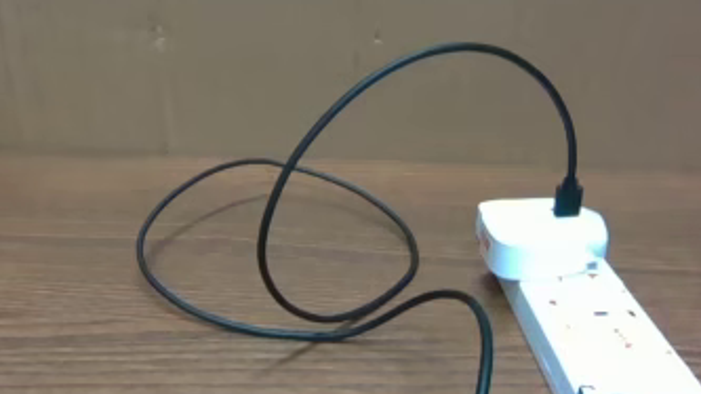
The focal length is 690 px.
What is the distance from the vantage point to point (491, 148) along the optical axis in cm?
62.8

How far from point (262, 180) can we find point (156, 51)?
5.93 inches

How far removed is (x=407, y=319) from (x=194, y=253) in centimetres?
15.9

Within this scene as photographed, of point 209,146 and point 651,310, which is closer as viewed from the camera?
point 651,310

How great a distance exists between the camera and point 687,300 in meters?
0.455

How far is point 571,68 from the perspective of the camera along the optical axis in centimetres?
59.5

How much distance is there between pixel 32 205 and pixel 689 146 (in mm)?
558

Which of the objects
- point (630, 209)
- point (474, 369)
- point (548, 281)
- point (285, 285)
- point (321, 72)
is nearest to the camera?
point (474, 369)

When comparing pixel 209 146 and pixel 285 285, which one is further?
pixel 209 146

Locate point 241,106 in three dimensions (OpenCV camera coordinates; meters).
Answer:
(-0.101, -0.083, 0.616)

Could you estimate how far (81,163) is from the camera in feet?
2.020

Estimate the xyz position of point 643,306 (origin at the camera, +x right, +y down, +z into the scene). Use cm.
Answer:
(17.7, 6.7, 44.8)

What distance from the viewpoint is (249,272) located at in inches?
18.19

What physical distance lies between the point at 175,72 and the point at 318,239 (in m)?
0.219

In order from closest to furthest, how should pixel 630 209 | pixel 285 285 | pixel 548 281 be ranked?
pixel 548 281
pixel 285 285
pixel 630 209

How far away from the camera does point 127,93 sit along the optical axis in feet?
2.010

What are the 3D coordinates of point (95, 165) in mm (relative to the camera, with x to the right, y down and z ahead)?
(-238, -29, 612)

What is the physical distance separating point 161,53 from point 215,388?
34.3 centimetres

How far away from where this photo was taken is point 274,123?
2.042 ft

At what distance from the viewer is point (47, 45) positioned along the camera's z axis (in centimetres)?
59.3

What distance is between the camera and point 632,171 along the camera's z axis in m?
0.625

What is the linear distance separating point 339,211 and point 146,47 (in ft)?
0.761

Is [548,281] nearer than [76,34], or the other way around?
[548,281]
